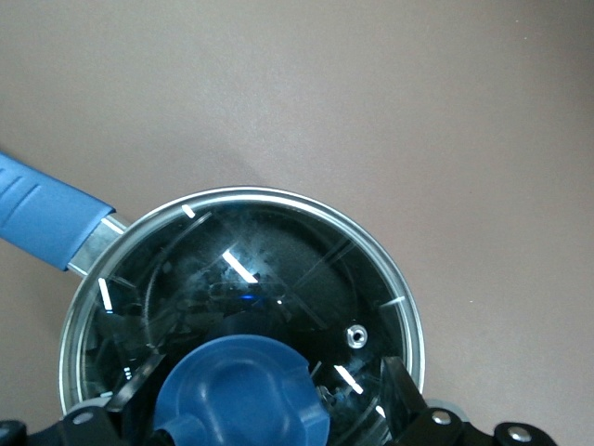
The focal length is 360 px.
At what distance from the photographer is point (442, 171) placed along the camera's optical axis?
26.5 centimetres

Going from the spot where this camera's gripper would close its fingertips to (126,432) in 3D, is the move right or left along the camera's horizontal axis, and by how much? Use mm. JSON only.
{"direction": "left", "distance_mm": 44}

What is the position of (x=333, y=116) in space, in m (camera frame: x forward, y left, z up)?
(0.256, -0.024, 0.079)

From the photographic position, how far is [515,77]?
267mm

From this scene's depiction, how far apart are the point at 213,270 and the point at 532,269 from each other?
23.9 centimetres

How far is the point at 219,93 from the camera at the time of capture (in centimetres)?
24.8

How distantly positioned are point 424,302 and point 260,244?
144mm

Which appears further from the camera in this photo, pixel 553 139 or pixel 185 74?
pixel 553 139

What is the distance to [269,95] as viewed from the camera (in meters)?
0.251

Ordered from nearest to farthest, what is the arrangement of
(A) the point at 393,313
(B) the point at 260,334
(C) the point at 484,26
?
(B) the point at 260,334 → (A) the point at 393,313 → (C) the point at 484,26

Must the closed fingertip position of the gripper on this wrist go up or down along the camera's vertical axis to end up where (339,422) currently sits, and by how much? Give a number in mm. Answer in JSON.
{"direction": "down", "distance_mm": 34}

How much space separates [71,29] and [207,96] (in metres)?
0.098

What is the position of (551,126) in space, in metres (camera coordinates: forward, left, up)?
(0.271, -0.192, 0.076)

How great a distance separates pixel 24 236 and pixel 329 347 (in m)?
0.154

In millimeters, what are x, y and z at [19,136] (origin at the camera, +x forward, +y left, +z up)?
(237, 186, 60)

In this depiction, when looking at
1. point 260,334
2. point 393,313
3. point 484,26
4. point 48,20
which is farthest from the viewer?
point 484,26

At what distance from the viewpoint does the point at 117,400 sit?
11.5 cm

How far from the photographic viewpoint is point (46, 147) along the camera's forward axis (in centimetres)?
23.9

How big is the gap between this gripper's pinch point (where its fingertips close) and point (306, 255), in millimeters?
57

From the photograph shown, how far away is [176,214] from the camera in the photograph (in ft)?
0.568

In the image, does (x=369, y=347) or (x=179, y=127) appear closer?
(x=369, y=347)

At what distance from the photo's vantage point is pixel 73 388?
0.170 metres

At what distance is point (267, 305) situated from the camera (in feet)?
0.613

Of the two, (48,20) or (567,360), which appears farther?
(567,360)

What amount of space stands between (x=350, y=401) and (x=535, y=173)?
22.0 cm

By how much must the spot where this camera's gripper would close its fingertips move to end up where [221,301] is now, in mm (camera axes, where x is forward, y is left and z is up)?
(19, 30, 24)

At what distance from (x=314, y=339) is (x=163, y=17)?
0.759 feet
